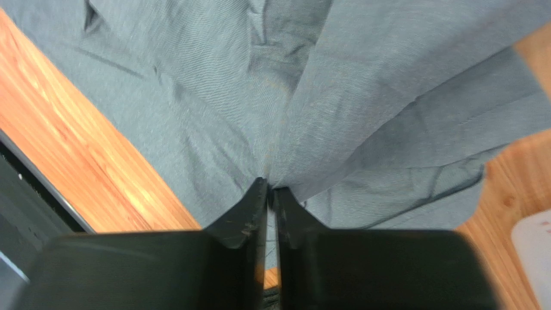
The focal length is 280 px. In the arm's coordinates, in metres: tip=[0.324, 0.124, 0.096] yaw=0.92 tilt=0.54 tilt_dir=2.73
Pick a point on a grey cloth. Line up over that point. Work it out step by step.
Grey cloth: at (232, 89)
Going straight down, the gripper lands at: (286, 140)
Offset right in the picture ≈ -0.042 m
Offset up in the picture ≈ 0.040 m
Picture right, in the arm's axes = (cos(yaw), sin(yaw)) = (cos(0.92), sin(0.92)) = (0.606, 0.796)
Picture up, in the arm's axes = (-sin(yaw), cos(yaw)) = (-0.796, 0.606)
Move = offset right * picture right + offset up * picture up = -0.042 * (0.606, 0.796) + 0.040 * (-0.796, 0.606) = (-0.057, -0.009) m
Goal = tip + move = (0.324, 0.124) + (-0.057, -0.009) = (0.267, 0.115) m
Distance to move = sqrt((-0.057)^2 + (-0.009)^2) = 0.058 m
Lined up to begin with (within 0.02 m)? 0.058 >= 0.02, so no
